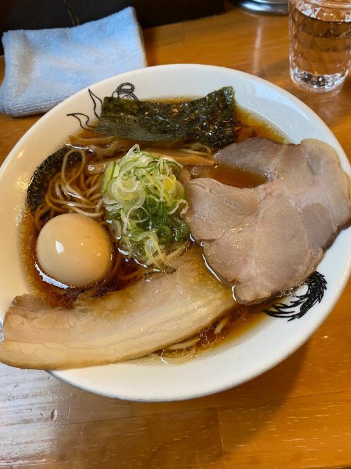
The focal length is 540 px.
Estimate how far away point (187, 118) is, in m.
0.37
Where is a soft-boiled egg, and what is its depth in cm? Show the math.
Pixel: (74, 250)
Edges: (40, 231), (109, 269)
Apparent span = √((109 − 40)² + (269 − 231)²) = 79 px
Actual span ≈ 4.7 cm
Distance = focal length × actual span ÷ apparent span = 540 × 4.7 ÷ 79 = 32.1 cm
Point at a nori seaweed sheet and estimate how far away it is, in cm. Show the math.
Pixel: (172, 119)
Edges: (99, 119), (234, 118)
Apparent span = √((234 − 99)² + (119 − 118)²) = 135 px
Actual span ≈ 9.2 cm
Distance = focal length × actual span ÷ apparent span = 540 × 9.2 ÷ 135 = 36.8 cm
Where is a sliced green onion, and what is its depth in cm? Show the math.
Pixel: (145, 204)
Edges: (135, 145), (156, 265)
Apparent span = √((156 − 135)² + (265 − 145)²) = 122 px
Actual span ≈ 7.4 cm
Distance = focal length × actual span ÷ apparent span = 540 × 7.4 ÷ 122 = 32.8 cm
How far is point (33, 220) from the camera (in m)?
0.34
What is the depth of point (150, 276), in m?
0.32
